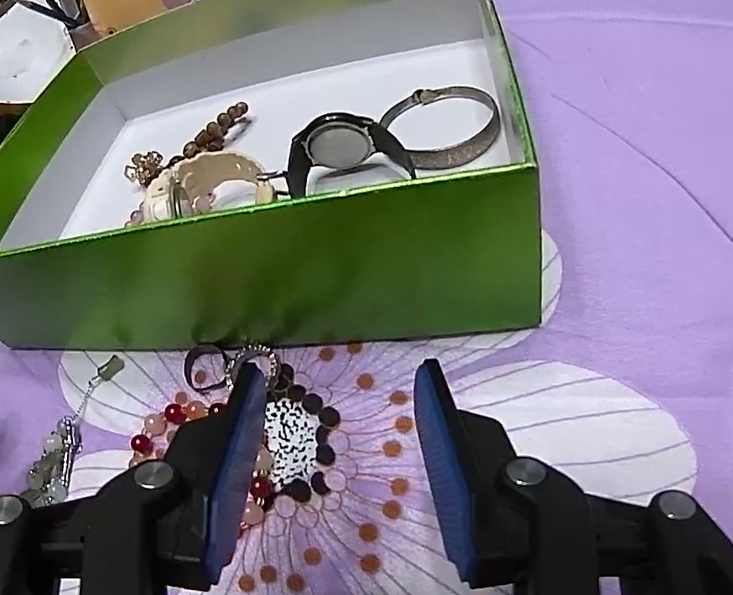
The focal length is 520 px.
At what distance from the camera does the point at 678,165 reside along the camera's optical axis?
190 millimetres

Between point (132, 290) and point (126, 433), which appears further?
point (126, 433)

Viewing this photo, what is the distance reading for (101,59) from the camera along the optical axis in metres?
0.299

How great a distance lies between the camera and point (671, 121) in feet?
0.672

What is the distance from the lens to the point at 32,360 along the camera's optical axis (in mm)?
231

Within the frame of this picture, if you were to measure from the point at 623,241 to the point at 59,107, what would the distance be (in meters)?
0.334

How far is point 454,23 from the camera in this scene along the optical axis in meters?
0.272

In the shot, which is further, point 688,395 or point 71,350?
point 71,350

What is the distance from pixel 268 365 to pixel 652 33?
0.933 feet

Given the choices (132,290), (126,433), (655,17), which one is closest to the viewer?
(132,290)

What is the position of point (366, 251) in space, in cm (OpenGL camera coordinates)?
(0.0, 1.3, -14.2)

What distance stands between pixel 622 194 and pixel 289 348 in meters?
0.148

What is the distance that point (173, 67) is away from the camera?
307mm

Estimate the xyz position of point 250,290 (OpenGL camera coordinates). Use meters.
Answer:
(-0.037, 0.002, -0.163)

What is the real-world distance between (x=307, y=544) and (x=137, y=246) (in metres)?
0.107

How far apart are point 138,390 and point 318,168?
0.136m

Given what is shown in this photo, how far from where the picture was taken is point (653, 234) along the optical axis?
177mm

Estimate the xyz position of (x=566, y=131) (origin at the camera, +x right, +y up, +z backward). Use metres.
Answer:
(0.095, 0.075, -0.220)

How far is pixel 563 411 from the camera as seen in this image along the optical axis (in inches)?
5.99

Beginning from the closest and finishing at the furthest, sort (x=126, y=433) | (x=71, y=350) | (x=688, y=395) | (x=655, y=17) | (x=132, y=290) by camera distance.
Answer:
(x=688, y=395) < (x=132, y=290) < (x=126, y=433) < (x=71, y=350) < (x=655, y=17)

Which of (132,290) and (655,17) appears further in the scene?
(655,17)

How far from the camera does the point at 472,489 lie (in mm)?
80

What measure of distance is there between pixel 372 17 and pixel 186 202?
15.6 cm
